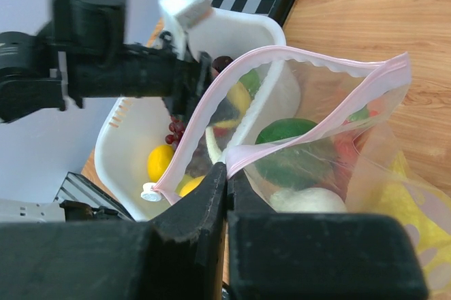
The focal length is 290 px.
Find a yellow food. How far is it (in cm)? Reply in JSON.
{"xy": [161, 154], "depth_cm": 55.6}
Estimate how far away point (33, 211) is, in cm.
44.9
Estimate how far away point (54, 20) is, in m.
0.261
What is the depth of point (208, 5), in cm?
31.8
